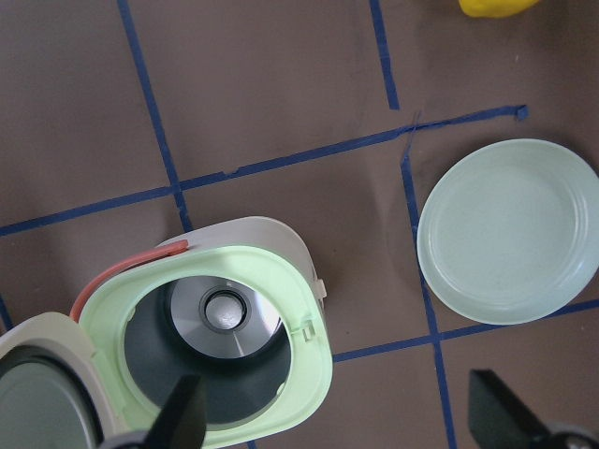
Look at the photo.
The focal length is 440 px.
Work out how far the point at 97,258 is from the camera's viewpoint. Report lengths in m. 0.491 metres
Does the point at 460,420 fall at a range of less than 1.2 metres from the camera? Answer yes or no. yes
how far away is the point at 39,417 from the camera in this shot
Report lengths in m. 0.293 metres
